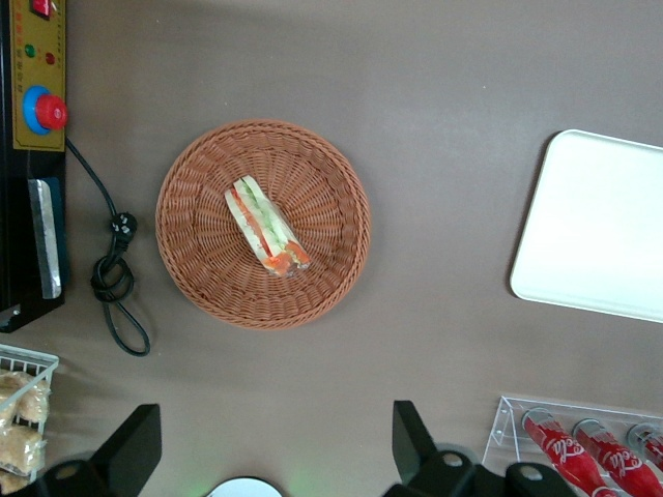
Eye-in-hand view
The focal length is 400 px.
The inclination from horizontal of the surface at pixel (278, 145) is 44°.
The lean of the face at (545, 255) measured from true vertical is 89°.
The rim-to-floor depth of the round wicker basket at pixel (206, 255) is 4.3 cm.
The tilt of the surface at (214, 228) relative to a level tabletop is 1°.
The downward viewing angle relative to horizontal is 79°.
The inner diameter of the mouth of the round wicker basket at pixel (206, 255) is 27.5 cm.
